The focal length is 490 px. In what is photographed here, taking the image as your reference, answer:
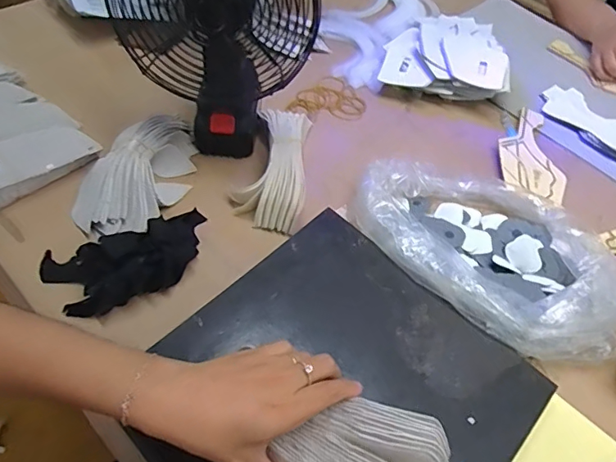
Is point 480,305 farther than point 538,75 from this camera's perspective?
No

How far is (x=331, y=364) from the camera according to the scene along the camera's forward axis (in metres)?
0.383

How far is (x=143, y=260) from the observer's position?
49.3 cm

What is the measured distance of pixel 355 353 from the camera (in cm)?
47.3

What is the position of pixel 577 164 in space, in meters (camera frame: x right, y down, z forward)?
(0.383, -0.095, 0.702)

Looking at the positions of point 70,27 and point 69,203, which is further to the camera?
point 70,27

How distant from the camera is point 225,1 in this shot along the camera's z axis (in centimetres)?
48.0

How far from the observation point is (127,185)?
55.3 centimetres

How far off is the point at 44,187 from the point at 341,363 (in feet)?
1.333

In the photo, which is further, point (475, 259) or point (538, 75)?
point (538, 75)

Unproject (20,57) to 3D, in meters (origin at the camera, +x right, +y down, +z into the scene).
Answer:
(-0.440, -0.266, 0.759)

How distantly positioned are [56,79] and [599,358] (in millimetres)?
840

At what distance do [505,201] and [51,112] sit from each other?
568mm

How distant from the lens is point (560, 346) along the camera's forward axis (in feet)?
1.601

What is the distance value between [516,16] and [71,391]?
3.097 ft

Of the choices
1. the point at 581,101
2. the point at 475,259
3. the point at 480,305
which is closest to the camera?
the point at 480,305

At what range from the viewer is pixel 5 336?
1.139 feet

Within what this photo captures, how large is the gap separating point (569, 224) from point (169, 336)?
45.5 centimetres

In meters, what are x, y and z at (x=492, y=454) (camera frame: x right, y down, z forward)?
(0.160, 0.193, 0.427)

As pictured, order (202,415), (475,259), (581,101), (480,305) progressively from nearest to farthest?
1. (202,415)
2. (480,305)
3. (475,259)
4. (581,101)

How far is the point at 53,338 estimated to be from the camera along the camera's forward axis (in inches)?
14.03

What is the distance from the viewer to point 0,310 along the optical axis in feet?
1.219

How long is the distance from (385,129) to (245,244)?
0.962 ft
